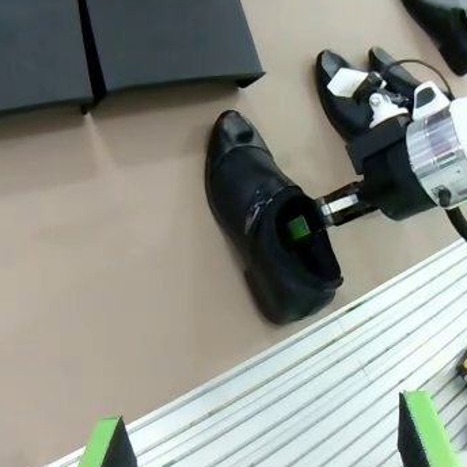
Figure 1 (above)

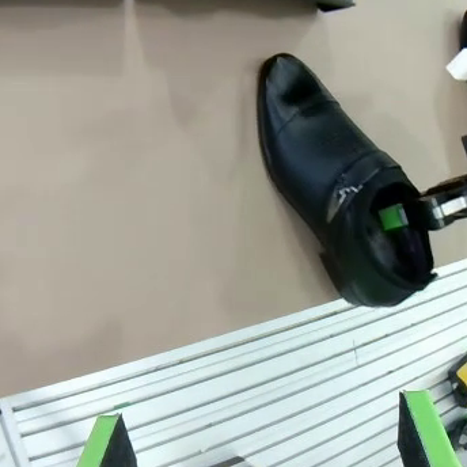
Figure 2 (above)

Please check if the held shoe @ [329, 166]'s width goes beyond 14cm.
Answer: Nope
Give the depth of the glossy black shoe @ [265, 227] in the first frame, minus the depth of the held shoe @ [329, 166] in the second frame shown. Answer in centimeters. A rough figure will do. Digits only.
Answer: 7
